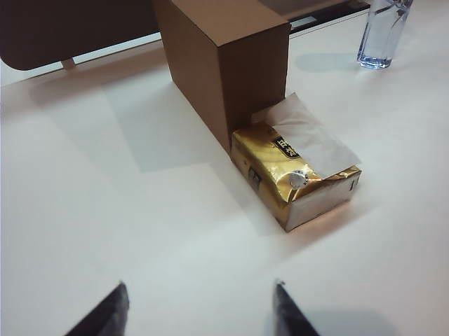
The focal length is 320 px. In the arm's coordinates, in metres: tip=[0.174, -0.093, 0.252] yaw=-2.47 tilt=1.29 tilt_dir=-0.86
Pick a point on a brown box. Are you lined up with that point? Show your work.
Brown box: at (226, 45)
Where the gripper would land if lowered vertically: below the picture
Gap right in the picture: about -0.005 m
Gap up in the picture: about 0.283 m
Picture right, in the arm's axes = (cos(yaw), sin(yaw)) = (cos(-2.47), sin(-2.47)) = (-0.783, -0.622)
Picture up, in the arm's axes = (-sin(yaw), cos(yaw)) = (0.622, -0.783)
Move = gap right * picture right + gap up * picture up = -0.005 * (-0.783, -0.622) + 0.283 * (0.622, -0.783) = (0.180, -0.218) m
Target = tip + move = (0.174, -0.093) + (0.180, -0.218) = (0.354, -0.311) m
Distance to move = sqrt(0.180^2 + (-0.218)^2) = 0.283 m
Lined up (within 0.02 m)? 0.283 >= 0.02, so no
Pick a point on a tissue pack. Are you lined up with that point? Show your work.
Tissue pack: at (285, 182)
Where the gripper would land if lowered vertically: below the picture
Gap right in the picture: about 0.049 m
Gap up in the picture: about 0.198 m
Picture right, in the arm's axes = (cos(yaw), sin(yaw)) = (cos(-2.47), sin(-2.47)) = (-0.783, -0.622)
Picture up, in the arm's axes = (-sin(yaw), cos(yaw)) = (0.622, -0.783)
Move = gap right * picture right + gap up * picture up = 0.049 * (-0.783, -0.622) + 0.198 * (0.622, -0.783) = (0.085, -0.186) m
Target = tip + move = (0.174, -0.093) + (0.085, -0.186) = (0.259, -0.279) m
Distance to move = sqrt(0.085^2 + (-0.186)^2) = 0.205 m
Lined up (within 0.02 m)? 0.205 >= 0.02, so no
